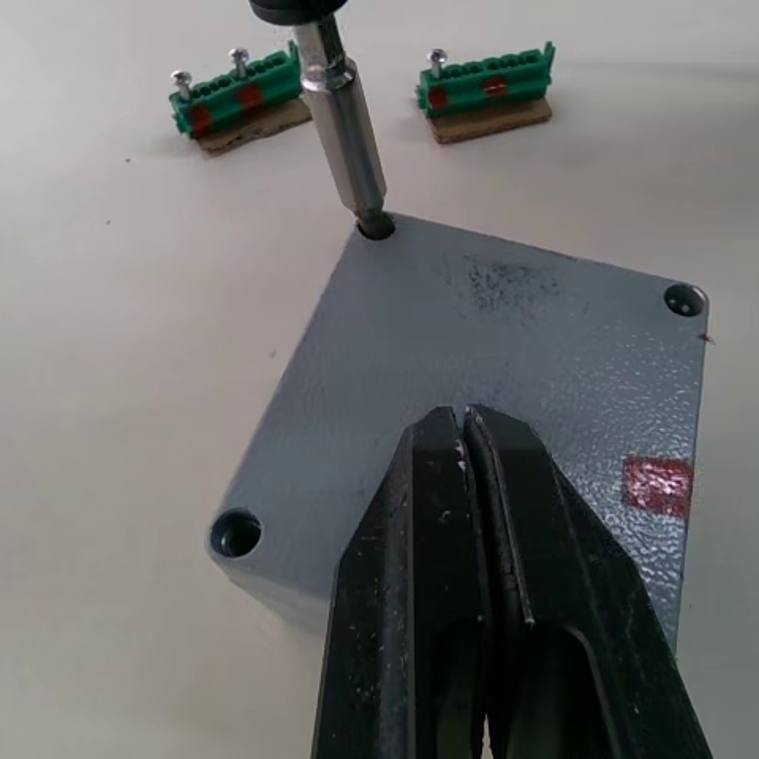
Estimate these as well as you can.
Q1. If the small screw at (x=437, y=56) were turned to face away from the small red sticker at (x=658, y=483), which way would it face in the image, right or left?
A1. left

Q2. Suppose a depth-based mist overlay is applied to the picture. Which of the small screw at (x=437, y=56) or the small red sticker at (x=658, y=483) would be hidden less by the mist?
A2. the small red sticker

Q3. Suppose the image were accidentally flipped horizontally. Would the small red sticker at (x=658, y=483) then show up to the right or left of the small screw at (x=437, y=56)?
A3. left

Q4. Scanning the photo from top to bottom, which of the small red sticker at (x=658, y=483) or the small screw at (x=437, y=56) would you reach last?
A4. the small red sticker

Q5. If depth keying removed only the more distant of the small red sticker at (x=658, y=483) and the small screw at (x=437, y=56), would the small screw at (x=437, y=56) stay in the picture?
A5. no

